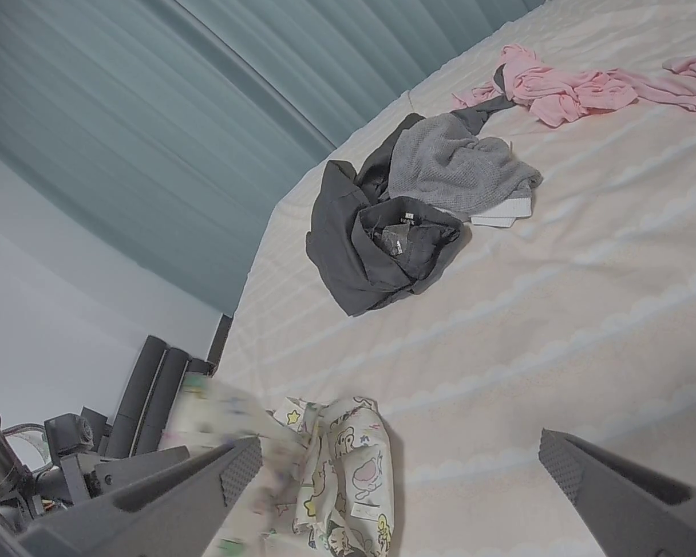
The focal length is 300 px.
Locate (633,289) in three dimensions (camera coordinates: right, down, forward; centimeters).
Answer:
(23.7, 0.6, 17.9)

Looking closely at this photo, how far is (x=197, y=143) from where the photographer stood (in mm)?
1518

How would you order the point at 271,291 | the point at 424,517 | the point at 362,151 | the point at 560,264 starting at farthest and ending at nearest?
the point at 362,151, the point at 271,291, the point at 560,264, the point at 424,517

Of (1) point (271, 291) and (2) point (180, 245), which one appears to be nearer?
(1) point (271, 291)

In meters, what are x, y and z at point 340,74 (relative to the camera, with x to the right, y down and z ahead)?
(-0.061, -0.960, 1.248)

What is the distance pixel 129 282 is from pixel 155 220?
20.97 inches

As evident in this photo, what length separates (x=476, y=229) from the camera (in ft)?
1.17

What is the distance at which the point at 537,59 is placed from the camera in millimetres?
488

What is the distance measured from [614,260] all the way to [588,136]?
0.699 feet

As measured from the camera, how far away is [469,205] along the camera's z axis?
1.103 ft

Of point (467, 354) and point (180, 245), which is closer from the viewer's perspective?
point (467, 354)

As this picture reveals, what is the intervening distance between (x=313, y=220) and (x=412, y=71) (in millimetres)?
1186

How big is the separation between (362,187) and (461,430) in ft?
1.37

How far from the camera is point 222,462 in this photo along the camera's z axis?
0.237 feet

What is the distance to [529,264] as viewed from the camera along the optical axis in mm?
272

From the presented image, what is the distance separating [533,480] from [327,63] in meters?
1.58

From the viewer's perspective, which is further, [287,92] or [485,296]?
[287,92]

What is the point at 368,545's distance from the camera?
0.686 feet

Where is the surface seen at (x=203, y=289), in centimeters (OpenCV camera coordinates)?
(-117.0, 7.9, 230.4)

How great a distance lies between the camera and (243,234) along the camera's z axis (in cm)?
195.3

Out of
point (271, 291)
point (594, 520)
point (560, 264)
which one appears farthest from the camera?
point (271, 291)

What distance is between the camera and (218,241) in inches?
78.44

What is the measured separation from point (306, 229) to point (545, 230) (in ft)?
2.23
